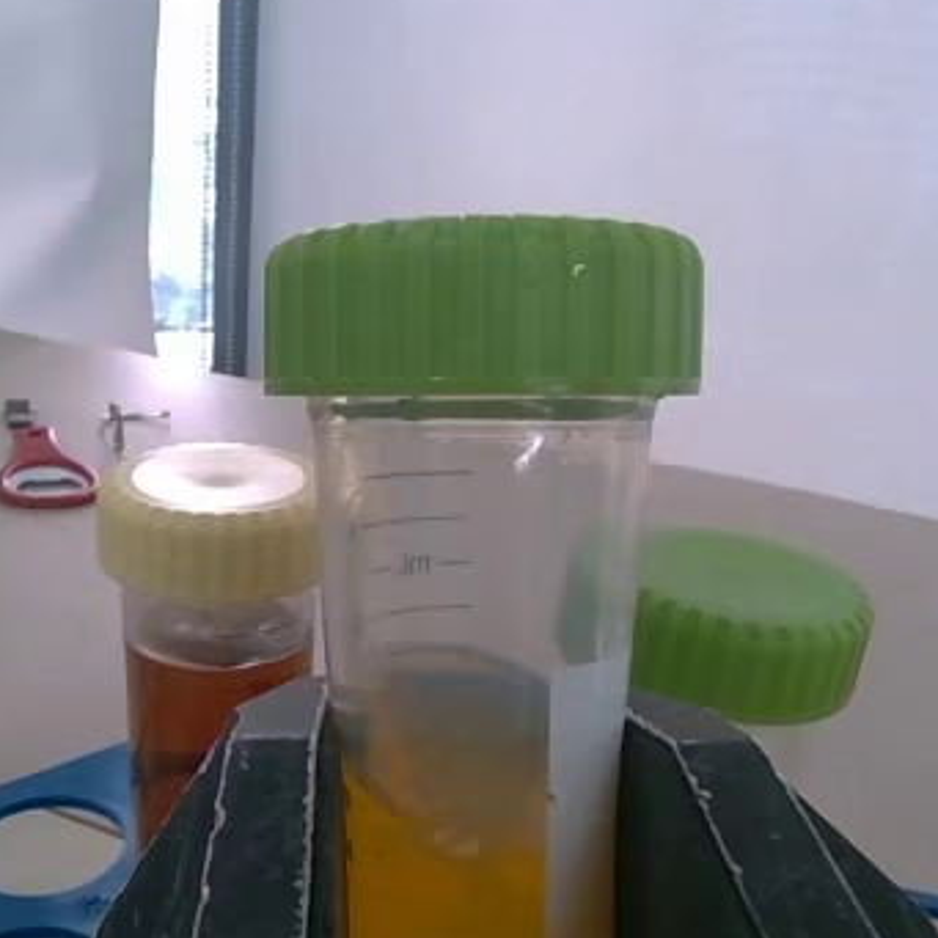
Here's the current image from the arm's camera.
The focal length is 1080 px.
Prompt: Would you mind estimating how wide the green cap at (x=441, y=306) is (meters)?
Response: 0.012 m

